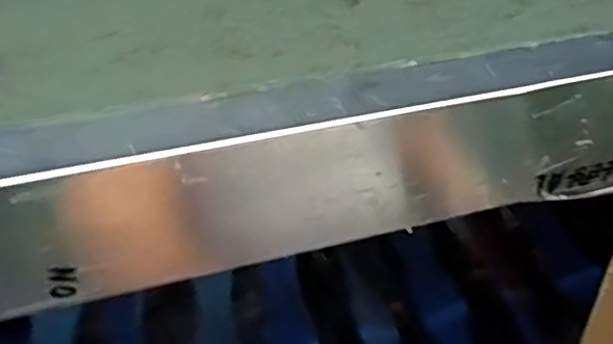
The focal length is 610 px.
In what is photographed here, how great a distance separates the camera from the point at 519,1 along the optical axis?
41.1cm

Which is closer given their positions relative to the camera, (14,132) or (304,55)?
(14,132)

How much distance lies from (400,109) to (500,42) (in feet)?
0.315

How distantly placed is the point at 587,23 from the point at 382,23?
138mm

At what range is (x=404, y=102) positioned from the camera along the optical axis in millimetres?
324

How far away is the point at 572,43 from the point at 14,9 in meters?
0.361

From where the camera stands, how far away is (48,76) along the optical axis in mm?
373

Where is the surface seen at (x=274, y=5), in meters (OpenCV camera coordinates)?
(-0.018, -0.112, 0.422)

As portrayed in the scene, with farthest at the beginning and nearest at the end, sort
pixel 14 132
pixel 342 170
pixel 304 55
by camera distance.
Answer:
1. pixel 342 170
2. pixel 304 55
3. pixel 14 132

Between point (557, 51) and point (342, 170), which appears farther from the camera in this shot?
point (342, 170)

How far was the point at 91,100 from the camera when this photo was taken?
0.352 meters

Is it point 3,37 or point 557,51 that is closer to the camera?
point 557,51

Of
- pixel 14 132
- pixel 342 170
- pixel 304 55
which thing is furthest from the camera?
pixel 342 170

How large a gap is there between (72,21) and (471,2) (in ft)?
0.866

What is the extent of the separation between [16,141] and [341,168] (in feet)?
1.303

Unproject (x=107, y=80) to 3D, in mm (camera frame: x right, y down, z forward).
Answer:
(-108, -52, 368)

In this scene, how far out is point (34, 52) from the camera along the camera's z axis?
39.3 centimetres

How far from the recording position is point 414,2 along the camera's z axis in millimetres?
418

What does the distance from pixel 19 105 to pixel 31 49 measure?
61 mm

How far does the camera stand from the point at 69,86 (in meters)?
0.364

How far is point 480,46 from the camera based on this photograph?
14.23 inches

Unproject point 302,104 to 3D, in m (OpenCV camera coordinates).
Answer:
(0.000, -0.036, 0.330)

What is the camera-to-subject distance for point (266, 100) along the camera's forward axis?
13.19 inches
